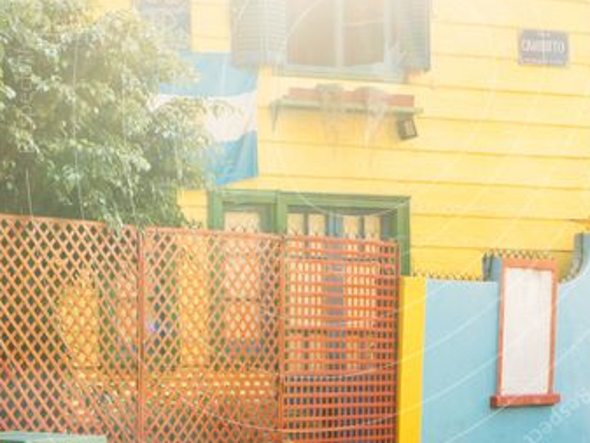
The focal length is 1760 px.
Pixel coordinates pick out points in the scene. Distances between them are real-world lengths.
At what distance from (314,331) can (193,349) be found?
924 millimetres

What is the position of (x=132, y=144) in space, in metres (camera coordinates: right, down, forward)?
(-0.83, -0.40, 9.08)

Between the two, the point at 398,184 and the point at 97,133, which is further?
the point at 398,184

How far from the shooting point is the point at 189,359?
31.0 feet

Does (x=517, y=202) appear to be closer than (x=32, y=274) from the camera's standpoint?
No

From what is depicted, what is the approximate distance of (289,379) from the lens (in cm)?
999

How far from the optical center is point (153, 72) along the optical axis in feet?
30.3

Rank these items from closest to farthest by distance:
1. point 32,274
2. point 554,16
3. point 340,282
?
point 32,274 → point 340,282 → point 554,16

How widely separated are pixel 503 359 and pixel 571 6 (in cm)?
274

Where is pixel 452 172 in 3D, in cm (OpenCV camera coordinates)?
(102, -32, 1140)

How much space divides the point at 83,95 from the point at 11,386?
150 cm

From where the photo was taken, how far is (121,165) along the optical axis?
893cm

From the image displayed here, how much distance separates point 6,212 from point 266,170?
2.31 m

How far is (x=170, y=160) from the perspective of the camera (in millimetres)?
9305

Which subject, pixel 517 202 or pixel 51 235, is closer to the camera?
pixel 51 235

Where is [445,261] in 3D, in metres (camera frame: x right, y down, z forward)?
(0.98, 0.26, 11.40)

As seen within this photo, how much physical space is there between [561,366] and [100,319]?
404 cm

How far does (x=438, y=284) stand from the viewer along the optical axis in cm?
1091

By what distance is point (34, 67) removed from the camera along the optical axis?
28.8 feet

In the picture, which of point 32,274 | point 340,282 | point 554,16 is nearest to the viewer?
point 32,274

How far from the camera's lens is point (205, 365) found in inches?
375

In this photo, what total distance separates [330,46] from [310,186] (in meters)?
0.95

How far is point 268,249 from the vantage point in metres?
9.87
